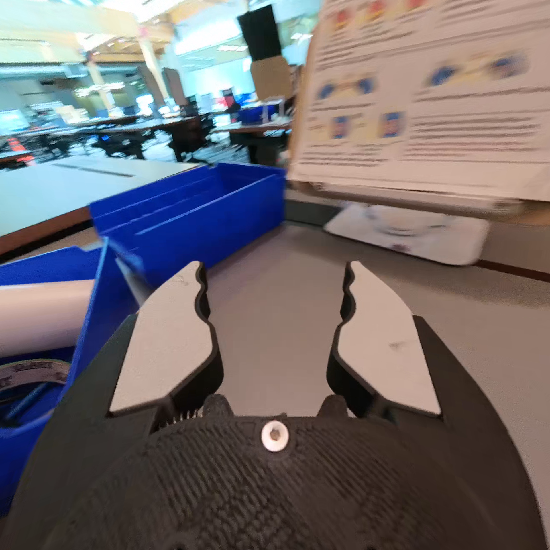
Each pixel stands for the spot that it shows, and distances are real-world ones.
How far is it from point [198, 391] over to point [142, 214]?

46.7 centimetres

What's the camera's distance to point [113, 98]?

482.3 centimetres

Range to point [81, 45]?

435.0 centimetres

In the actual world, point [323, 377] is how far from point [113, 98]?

687.9 centimetres

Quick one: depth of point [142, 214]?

44.5 centimetres

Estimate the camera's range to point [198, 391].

6.9 centimetres

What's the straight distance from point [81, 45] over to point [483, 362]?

716.3 centimetres

